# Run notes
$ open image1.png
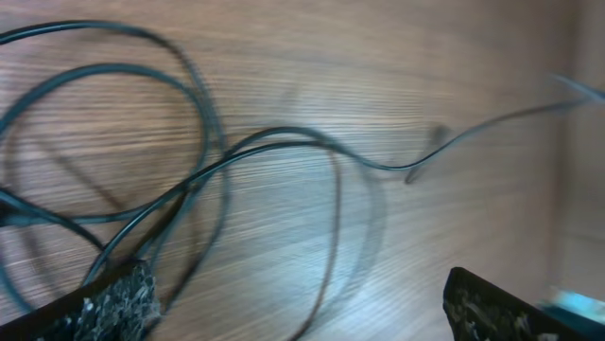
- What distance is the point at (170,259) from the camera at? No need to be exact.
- 176 millimetres
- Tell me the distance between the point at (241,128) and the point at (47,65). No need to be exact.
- 97 millimetres
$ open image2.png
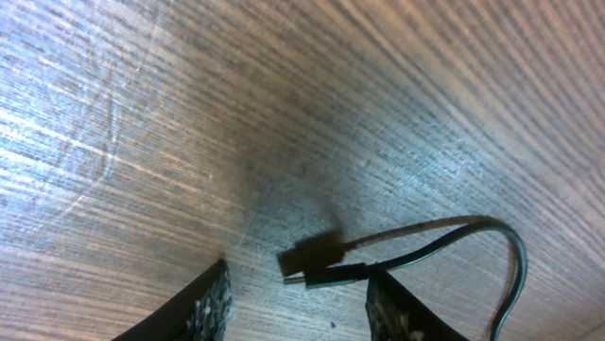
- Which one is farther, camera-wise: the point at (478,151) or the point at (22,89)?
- the point at (478,151)
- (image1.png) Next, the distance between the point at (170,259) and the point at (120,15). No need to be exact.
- 130 millimetres
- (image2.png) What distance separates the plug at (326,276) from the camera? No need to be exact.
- 103 millimetres
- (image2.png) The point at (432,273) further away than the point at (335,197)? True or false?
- true
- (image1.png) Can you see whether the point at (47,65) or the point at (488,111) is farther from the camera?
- the point at (488,111)
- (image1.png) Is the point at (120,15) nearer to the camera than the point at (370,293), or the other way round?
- the point at (120,15)
